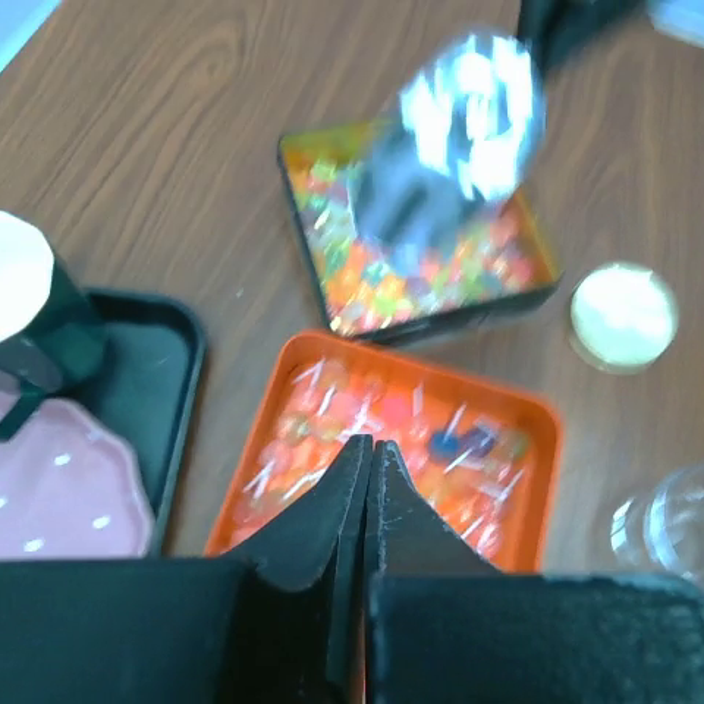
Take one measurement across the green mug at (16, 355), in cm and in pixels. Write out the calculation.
Physical size ≈ 12.1 cm
Edge pixels: (16, 217), (16, 431)
Apparent size = 431 - 217 = 214 px
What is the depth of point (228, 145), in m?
0.473
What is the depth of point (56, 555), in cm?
34.1
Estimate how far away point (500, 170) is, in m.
0.273
